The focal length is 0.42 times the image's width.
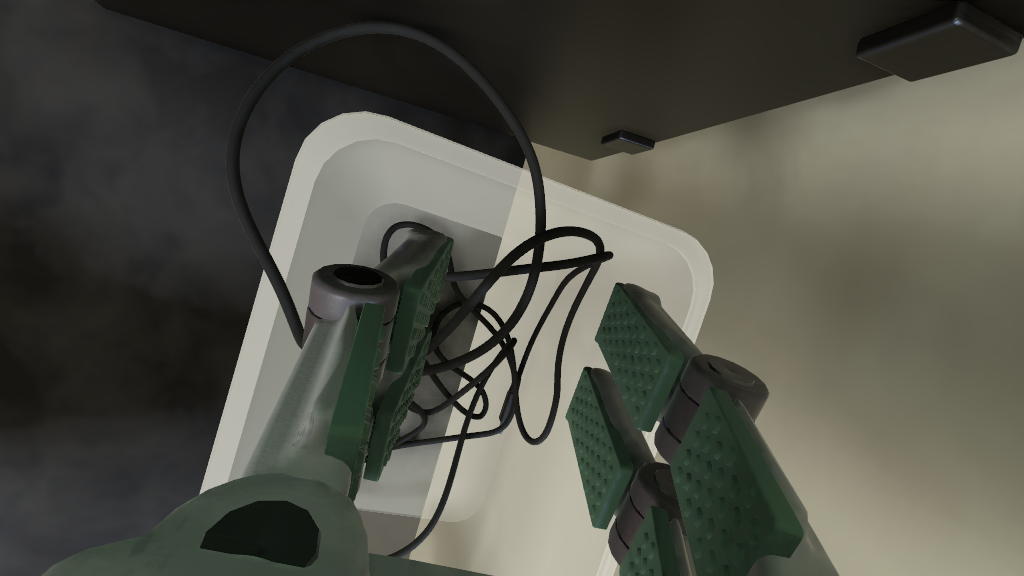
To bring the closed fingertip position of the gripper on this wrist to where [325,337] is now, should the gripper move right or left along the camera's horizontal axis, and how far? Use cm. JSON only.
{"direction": "left", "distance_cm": 3.1}

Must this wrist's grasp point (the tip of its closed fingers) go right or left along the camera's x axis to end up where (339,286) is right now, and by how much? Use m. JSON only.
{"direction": "left", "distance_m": 0.031}

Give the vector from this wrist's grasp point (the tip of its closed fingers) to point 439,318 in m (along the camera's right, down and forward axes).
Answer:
(-0.046, -0.001, 0.155)

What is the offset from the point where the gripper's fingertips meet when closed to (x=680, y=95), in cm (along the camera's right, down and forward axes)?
(6.1, -9.0, 3.8)

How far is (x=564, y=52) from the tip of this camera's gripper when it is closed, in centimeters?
10.4

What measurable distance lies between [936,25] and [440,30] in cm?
13.5

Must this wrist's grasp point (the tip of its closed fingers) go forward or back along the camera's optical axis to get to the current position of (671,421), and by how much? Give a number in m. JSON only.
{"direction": "back", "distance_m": 0.033}

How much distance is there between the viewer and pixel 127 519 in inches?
10.25

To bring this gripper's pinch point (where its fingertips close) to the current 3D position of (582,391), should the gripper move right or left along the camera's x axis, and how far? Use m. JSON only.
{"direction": "right", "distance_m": 0.021}

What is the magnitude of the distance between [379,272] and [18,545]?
324 mm

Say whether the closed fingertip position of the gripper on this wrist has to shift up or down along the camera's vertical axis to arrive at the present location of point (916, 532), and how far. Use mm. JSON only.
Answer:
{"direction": "down", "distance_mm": 58}

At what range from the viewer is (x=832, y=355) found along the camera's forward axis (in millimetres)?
185

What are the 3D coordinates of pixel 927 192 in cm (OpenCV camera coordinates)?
(15.4, -3.5, 16.8)

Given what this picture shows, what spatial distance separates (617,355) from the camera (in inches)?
4.79

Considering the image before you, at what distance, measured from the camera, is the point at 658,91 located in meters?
0.167

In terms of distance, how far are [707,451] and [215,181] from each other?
0.893 ft

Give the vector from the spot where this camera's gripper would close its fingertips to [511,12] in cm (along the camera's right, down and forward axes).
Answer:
(-0.1, -10.2, 0.8)

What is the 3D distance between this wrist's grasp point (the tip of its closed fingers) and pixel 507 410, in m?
0.176

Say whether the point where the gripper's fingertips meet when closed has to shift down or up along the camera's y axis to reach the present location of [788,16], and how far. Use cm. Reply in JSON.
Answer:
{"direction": "up", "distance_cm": 8.4}

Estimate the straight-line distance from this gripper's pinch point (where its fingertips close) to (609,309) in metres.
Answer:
0.033
